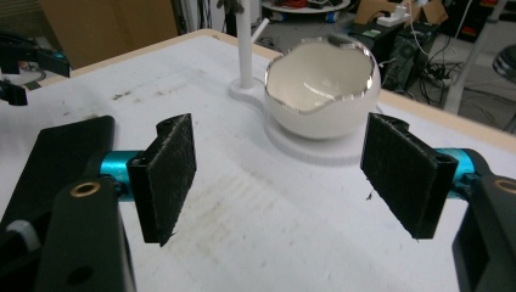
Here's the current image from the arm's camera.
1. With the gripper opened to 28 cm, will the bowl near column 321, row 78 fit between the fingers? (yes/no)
yes
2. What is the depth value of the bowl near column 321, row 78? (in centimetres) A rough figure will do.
36 cm
